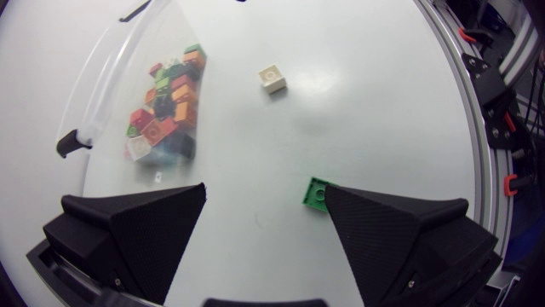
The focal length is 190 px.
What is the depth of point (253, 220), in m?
0.225
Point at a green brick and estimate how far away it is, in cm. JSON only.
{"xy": [317, 194], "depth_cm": 19.8}
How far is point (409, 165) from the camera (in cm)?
18.9
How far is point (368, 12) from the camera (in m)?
0.286
